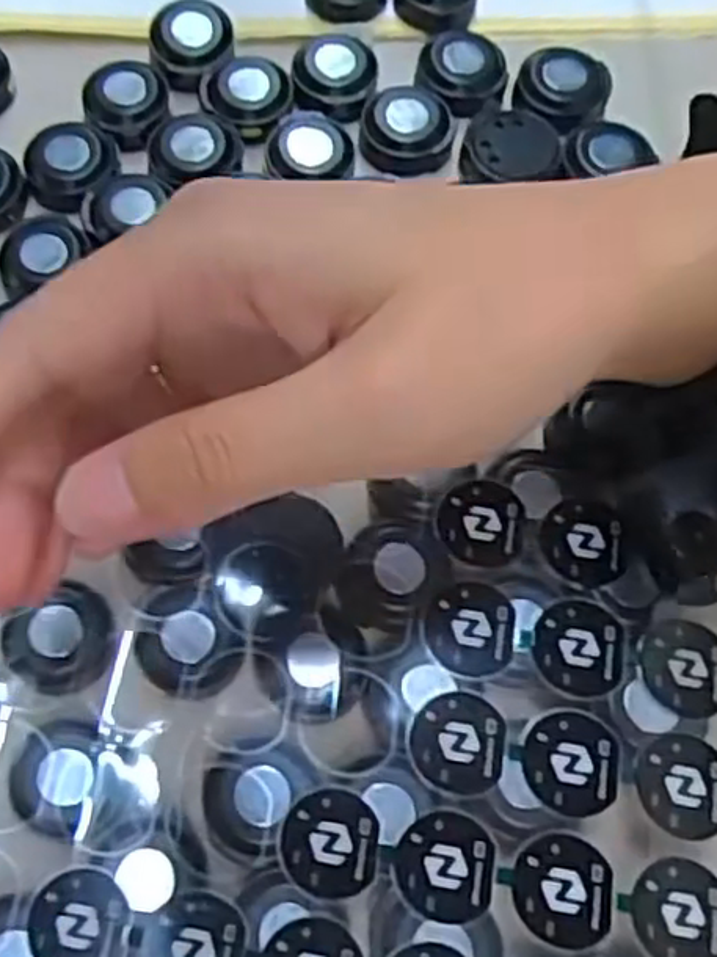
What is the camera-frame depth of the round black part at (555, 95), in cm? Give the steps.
Opposite edges: (521, 65), (604, 110)
Actual size across the line of sight ~ 3.1 cm
Size in pixels = sqrt((604 - 521)**2 + (110 - 65)**2) = 94 px
Focal length ~ 960 px
Depth = focal length * actual size / size in pixels = 960 * 3.1 / 94 = 31.7 cm
